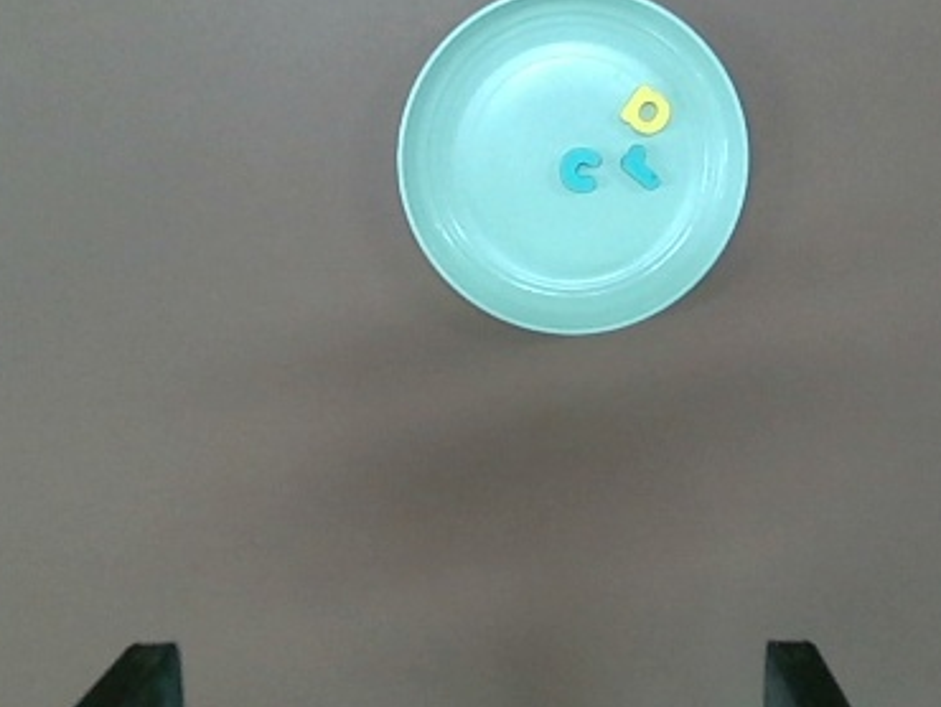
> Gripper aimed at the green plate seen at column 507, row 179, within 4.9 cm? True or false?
False.
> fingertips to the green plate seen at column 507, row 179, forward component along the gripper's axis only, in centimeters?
42.0 cm.
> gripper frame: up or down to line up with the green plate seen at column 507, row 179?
Up.
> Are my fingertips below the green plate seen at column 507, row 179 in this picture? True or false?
True.
